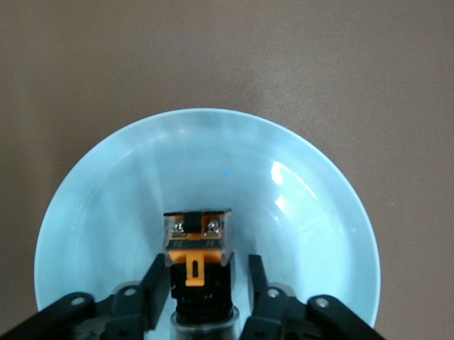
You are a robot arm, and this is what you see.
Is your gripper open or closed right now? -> My gripper is open, with its two black fingers spread apart.
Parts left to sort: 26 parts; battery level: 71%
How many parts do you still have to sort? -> 26 parts
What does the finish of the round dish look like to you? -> It is smooth and glossy, with bright white reflections on its right side.
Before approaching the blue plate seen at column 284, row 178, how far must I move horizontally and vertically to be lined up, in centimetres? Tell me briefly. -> Shift 4.1cm to the right and 5.7cm up.
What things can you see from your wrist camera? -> A light blue dish, a small black, orange and clear part, and black gripper fingers on a brown surface.
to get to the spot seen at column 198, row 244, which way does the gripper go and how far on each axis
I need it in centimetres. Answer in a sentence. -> The spot seen at column 198, row 244 is 0.3cm to the left, 3.1cm up and 3.7cm back.
